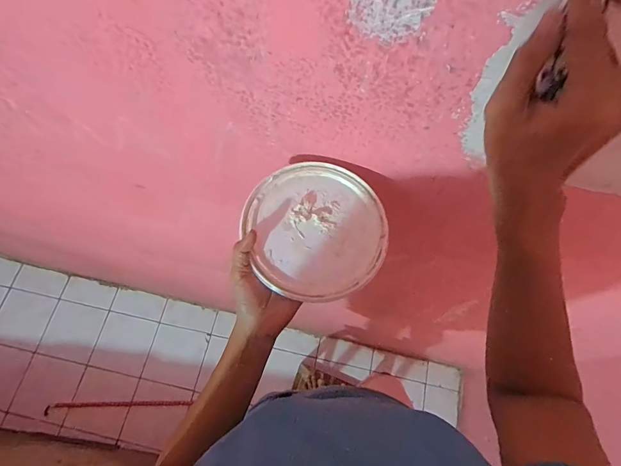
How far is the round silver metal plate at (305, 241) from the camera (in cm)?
46.7
